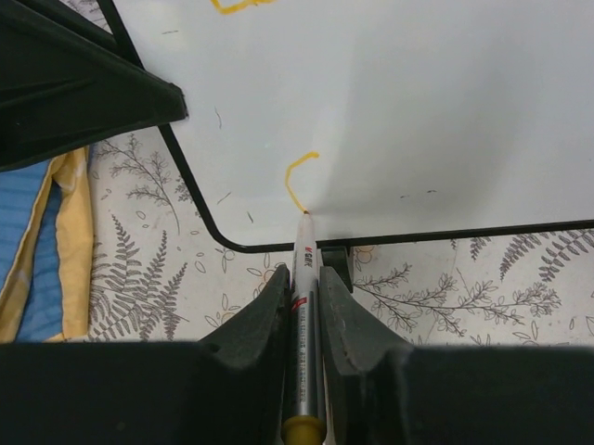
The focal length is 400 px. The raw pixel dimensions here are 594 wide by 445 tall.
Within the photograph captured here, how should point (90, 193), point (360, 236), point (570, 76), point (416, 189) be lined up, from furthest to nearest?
point (90, 193) > point (360, 236) > point (416, 189) > point (570, 76)

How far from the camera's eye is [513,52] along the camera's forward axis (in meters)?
0.146

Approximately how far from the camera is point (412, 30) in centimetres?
14.6

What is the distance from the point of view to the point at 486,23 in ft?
0.462

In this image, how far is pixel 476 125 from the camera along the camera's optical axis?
0.166 metres

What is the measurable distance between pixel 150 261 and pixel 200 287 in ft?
0.135

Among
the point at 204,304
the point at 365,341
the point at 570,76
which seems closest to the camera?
the point at 365,341

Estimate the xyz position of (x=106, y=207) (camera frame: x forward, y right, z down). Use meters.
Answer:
(0.288, -0.135, -0.011)

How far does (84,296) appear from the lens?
0.267m

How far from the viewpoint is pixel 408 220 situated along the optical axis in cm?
20.4

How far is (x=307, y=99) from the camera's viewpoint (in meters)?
0.168

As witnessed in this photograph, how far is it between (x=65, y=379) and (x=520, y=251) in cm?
23.8

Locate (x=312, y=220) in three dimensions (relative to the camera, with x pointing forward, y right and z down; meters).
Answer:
(0.205, 0.008, -0.001)

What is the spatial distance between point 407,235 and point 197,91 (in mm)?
126

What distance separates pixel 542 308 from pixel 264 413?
20.5 centimetres

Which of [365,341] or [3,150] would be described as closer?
[365,341]

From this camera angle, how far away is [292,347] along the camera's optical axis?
0.343 feet

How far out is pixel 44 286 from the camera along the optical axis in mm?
265

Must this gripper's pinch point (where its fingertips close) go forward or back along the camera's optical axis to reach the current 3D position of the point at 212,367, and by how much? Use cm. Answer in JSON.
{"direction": "back", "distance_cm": 10.9}

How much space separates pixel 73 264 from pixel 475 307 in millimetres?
254

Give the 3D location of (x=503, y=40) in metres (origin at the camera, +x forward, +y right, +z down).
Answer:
(0.144, 0.075, -0.067)

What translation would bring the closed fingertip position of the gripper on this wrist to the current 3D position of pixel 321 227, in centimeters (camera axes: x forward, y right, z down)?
(6.6, 0.9, -1.7)

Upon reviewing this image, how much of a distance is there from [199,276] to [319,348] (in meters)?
0.168

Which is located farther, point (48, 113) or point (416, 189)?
point (416, 189)

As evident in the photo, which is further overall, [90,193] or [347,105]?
[90,193]

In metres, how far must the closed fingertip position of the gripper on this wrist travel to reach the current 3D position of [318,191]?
0.062

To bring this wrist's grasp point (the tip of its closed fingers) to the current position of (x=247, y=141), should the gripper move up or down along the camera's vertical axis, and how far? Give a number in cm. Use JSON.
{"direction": "up", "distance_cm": 5.7}
